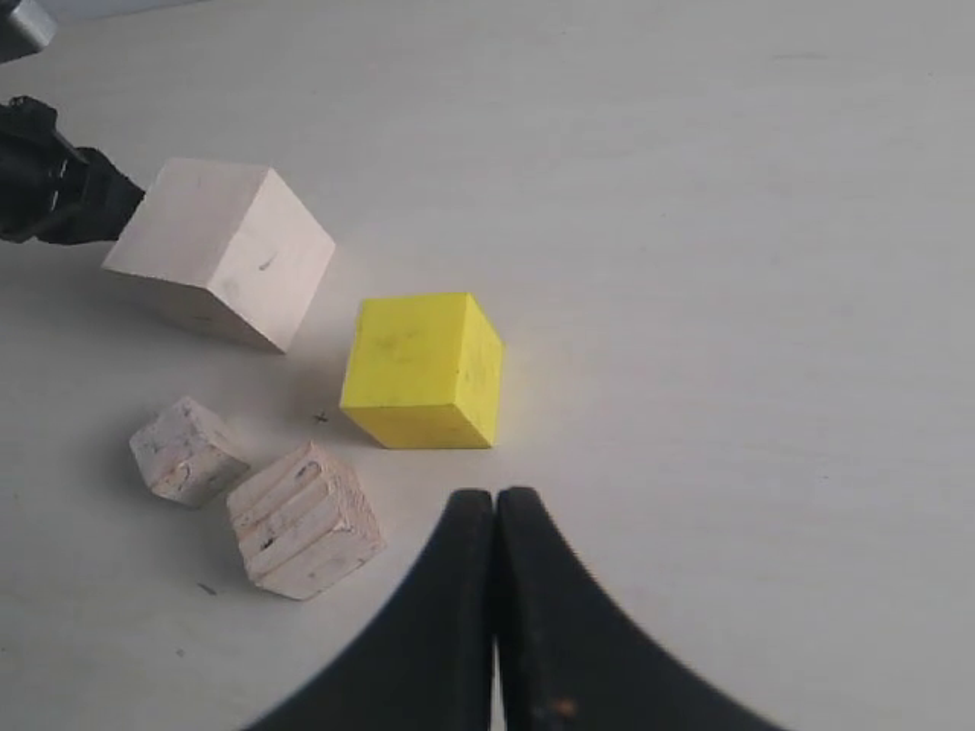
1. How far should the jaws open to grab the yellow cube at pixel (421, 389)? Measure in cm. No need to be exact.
8 centimetres
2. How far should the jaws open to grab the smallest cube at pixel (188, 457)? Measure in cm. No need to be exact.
5 centimetres
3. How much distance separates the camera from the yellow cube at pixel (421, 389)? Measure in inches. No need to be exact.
14 inches
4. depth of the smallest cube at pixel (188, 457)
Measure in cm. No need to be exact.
39 centimetres
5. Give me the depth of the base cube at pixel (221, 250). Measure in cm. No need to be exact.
38 centimetres
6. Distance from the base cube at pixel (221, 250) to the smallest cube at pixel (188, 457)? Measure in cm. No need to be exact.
11 centimetres
